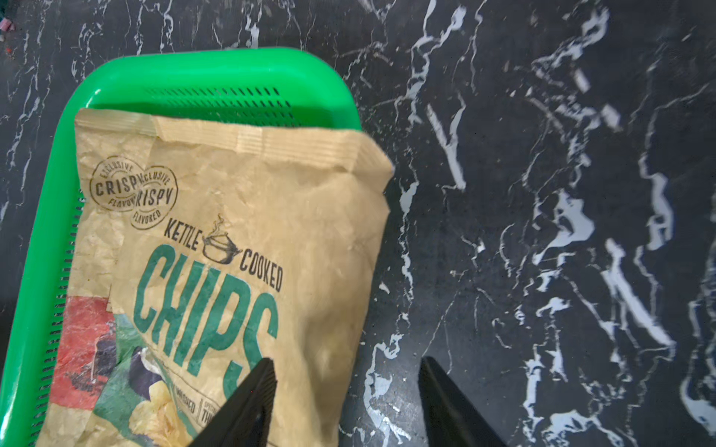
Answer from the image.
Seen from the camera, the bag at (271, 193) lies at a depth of 14 cm.
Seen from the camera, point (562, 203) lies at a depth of 20 cm.
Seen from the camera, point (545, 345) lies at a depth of 19 cm.
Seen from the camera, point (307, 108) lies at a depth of 18 cm.
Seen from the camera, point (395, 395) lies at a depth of 22 cm.
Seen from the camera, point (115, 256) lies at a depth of 21 cm.
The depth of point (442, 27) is 24 cm.
